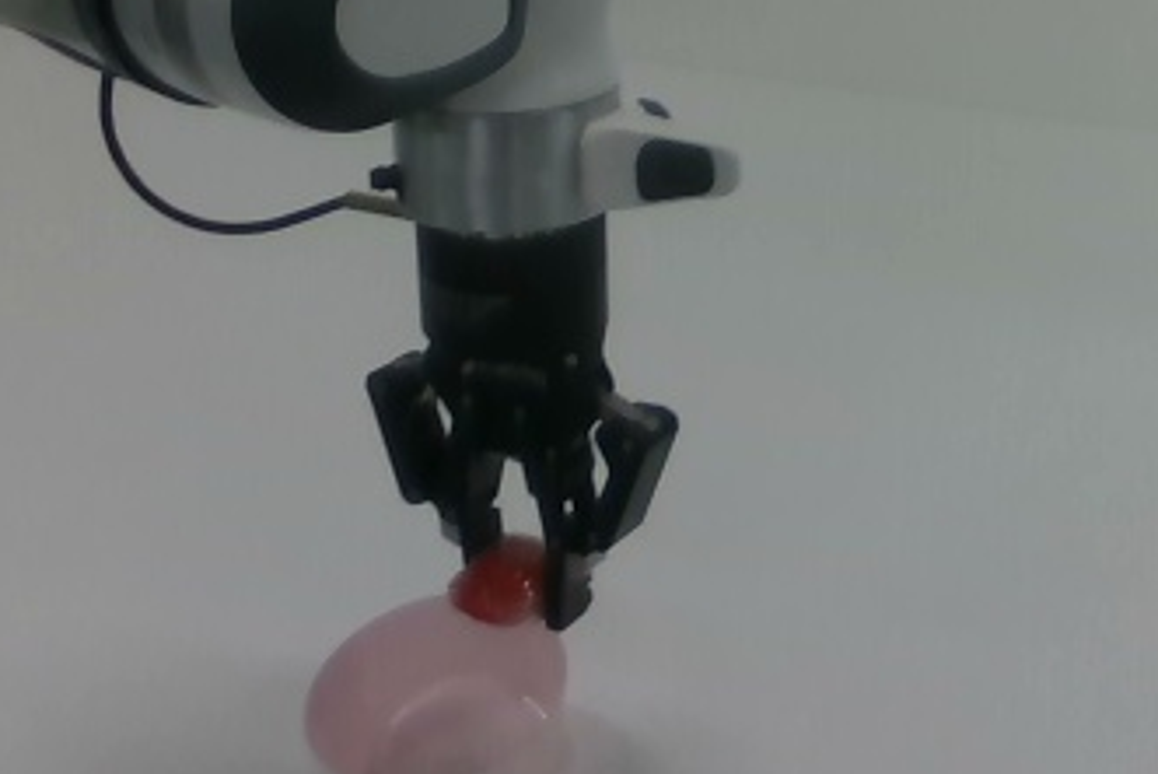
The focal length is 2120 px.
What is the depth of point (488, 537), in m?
0.886
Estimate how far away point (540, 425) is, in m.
0.837
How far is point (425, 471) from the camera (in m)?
0.878
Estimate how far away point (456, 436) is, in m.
0.855
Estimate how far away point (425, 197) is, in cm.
79.4
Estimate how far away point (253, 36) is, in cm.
68.8
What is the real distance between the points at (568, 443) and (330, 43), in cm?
21.8
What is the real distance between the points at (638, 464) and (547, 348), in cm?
5.7
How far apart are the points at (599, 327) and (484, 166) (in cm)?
9.2
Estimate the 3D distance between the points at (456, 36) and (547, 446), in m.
0.195
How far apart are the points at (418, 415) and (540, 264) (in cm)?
12.3
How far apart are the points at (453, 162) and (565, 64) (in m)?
0.055
